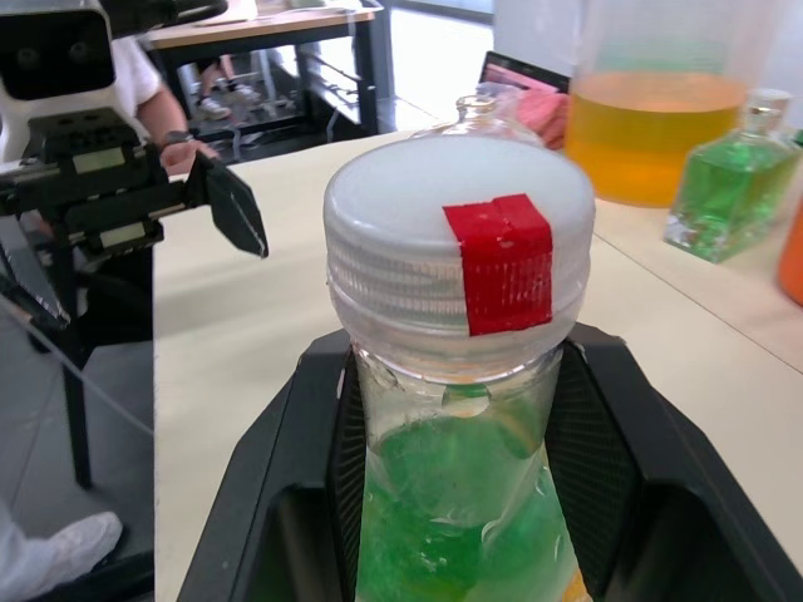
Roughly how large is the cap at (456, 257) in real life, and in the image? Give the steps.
Actual span ≈ 3.5 cm
Opposite edges: (327, 267), (589, 248)
Span in the image = √((589 − 327)² + (267 − 248)²) = 263 px
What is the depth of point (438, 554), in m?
0.090
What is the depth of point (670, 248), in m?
0.436
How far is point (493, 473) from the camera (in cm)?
8.1
